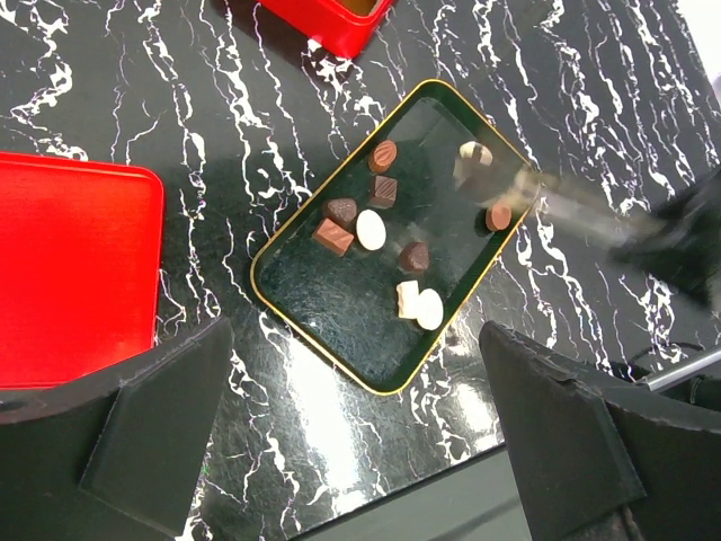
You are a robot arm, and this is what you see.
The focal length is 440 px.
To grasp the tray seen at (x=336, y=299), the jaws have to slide left.
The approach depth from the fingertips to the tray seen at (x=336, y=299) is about 7 inches.
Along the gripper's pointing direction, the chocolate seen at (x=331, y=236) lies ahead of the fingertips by 8 inches.
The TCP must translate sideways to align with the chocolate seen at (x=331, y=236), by 1 inch left.
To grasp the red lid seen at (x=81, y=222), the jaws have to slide left.
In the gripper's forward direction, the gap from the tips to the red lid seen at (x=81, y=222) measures 7 inches.
